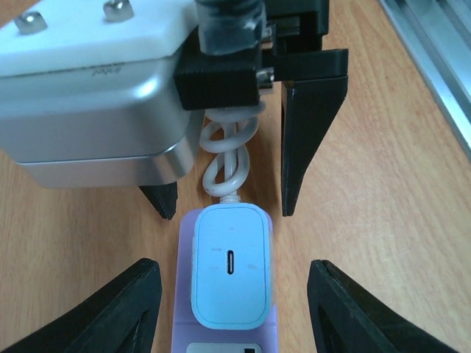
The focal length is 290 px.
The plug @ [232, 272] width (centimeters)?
2.8 cm
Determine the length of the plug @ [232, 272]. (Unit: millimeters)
42 mm
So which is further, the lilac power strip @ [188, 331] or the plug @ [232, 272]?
the lilac power strip
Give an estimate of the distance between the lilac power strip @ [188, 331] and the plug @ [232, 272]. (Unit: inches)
2.2 in
